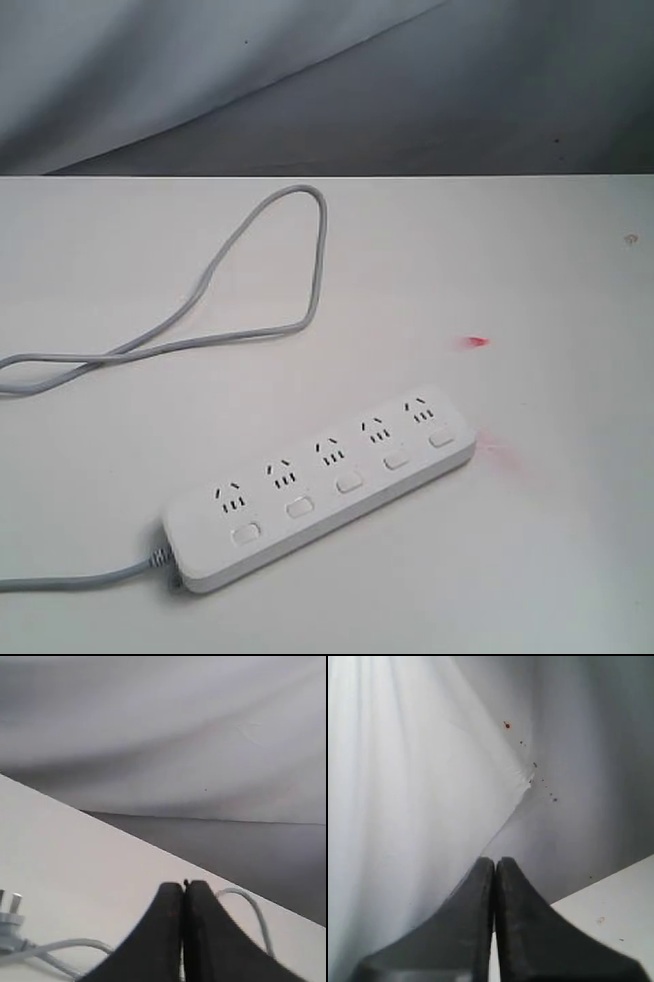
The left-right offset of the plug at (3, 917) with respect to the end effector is 16 cm to the left.
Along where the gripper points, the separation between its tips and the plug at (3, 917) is 21 cm.
